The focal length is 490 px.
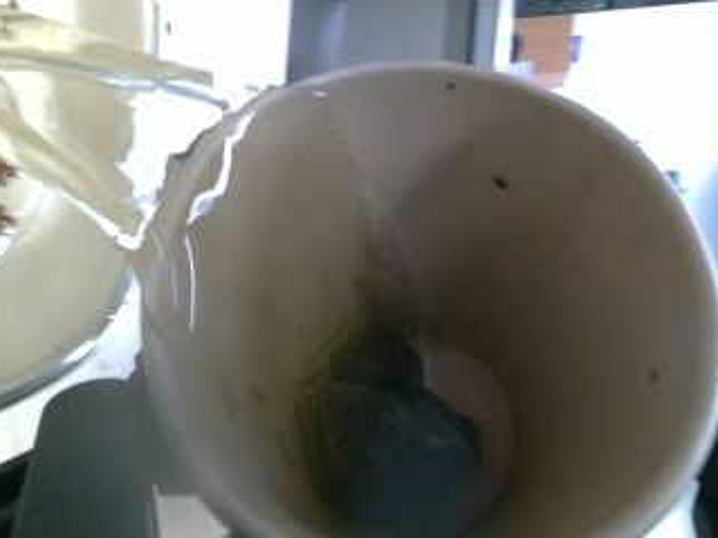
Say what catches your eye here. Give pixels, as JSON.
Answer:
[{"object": "cup", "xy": [443, 279]}, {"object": "wet tea bag", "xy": [387, 438]}]

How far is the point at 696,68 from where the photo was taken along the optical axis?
2.516 meters

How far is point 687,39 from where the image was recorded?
2.479 meters

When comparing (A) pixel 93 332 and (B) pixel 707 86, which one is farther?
(B) pixel 707 86

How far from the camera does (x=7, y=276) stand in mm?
117

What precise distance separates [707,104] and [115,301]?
10.525 feet

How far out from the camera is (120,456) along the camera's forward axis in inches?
2.26

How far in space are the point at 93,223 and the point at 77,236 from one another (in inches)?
0.47

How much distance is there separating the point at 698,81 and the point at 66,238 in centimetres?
319.0

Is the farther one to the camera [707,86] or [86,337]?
[707,86]

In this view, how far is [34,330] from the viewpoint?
112 millimetres

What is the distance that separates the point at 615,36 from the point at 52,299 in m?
3.031

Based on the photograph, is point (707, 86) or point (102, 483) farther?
point (707, 86)

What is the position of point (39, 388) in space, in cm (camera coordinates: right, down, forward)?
(-6.9, 2.6, 10.4)

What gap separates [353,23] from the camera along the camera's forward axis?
1.675 metres

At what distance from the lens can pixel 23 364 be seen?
10.5cm

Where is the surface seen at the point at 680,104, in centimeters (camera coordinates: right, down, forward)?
(171.0, -87.7, 258.0)

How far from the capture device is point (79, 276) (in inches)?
4.77
